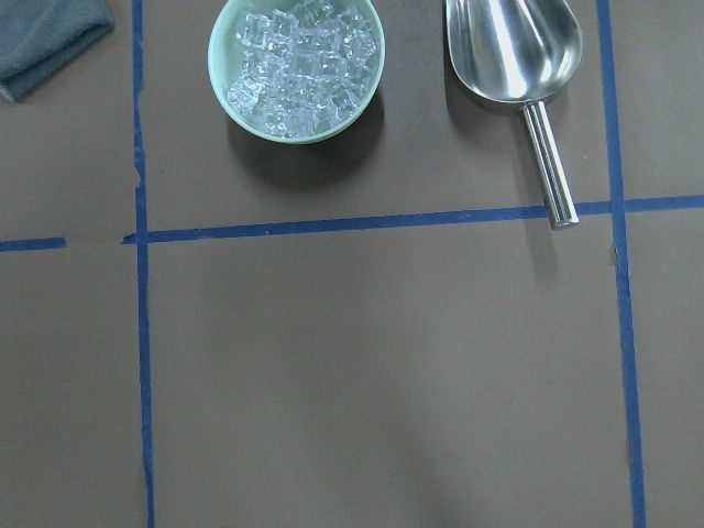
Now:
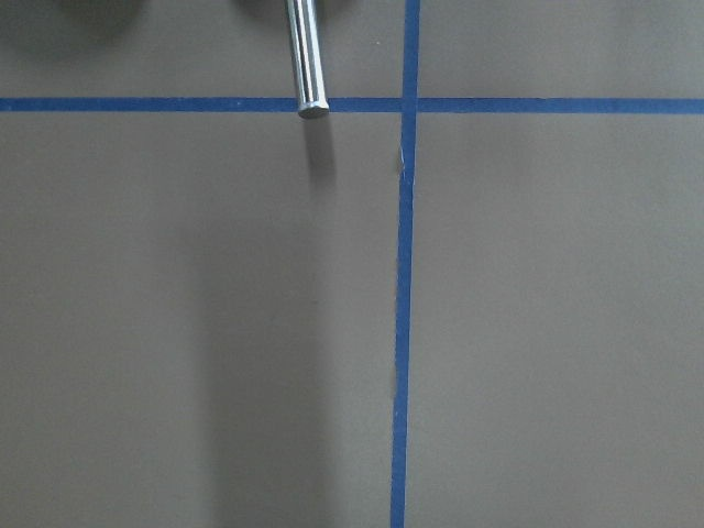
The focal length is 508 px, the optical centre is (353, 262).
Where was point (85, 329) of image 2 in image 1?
[342, 419]
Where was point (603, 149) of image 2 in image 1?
out of view
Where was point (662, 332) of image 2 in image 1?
out of view
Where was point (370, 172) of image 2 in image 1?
[588, 265]
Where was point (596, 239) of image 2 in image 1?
out of view
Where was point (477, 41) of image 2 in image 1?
[672, 150]
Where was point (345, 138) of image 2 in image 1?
[564, 238]
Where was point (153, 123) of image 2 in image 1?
[394, 237]
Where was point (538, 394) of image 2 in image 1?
out of view
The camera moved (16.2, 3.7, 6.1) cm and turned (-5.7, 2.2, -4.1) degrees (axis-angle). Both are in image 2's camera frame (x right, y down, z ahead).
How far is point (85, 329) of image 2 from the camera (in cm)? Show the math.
In image 1: (342, 419)
Lens distortion: small
With the camera's turn undone = (342, 419) rotated by (5.7, -2.2, 4.1) degrees = (314, 364)
Shift in x = 314 - 85 = 229 px
Pixels from centre = 314 - 353 = -39 px
Depth = (focal length * move right - pixels from centre * move ahead) / shift = (508 * 16.2 - (-39) * 6.1) / 229 = (8229.6 - (-237.9)) / 229 = 8467.5 / 229 = 37.0 cm
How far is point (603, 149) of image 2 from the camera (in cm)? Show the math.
In image 1: out of view, so can't triangulate
Depth by eye: about 34.2 cm
